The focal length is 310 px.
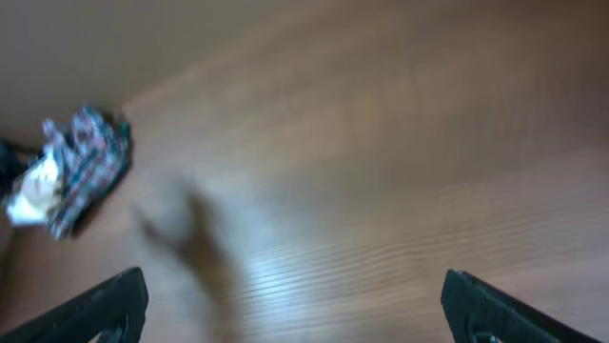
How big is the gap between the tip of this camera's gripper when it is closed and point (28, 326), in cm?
6.4

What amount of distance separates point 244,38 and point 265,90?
0.607ft

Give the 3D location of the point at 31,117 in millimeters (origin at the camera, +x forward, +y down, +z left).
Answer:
(844, -147, 745)

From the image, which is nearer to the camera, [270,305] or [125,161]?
[270,305]

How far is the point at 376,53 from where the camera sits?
536mm

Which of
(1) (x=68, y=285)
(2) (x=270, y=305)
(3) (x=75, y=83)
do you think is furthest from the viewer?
(3) (x=75, y=83)

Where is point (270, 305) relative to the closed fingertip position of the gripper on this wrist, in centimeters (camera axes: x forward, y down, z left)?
(35.2, 16.0, 4.5)

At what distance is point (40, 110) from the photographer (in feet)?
2.709

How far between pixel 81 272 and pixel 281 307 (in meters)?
0.497

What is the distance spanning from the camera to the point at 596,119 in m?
0.360

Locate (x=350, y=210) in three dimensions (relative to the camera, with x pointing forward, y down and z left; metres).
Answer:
(0.449, 0.057, -0.071)

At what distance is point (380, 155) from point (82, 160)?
2.125 ft

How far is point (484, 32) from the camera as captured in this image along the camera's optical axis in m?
0.462

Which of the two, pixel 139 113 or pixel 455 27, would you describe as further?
pixel 139 113

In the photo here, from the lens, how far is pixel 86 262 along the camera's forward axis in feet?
2.183

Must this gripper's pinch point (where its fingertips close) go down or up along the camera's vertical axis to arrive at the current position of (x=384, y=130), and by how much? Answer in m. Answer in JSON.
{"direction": "up", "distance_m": 0.097}

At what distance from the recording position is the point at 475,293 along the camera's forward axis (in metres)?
0.079

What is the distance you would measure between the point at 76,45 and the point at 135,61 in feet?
0.379

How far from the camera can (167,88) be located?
0.782 metres

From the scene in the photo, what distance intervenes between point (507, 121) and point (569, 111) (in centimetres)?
6.4

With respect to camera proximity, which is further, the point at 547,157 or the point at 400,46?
the point at 400,46

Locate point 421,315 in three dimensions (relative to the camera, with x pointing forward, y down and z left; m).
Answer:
(0.362, 0.171, -0.141)

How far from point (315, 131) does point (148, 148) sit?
0.427 meters

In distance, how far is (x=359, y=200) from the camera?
0.449m

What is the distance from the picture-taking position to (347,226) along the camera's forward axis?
1.450 ft

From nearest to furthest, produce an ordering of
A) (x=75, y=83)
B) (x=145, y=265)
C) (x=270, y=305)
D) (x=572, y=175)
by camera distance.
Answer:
(x=572, y=175), (x=270, y=305), (x=145, y=265), (x=75, y=83)

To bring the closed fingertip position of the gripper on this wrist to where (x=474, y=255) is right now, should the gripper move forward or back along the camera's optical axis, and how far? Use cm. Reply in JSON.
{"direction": "forward", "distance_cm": 26.7}
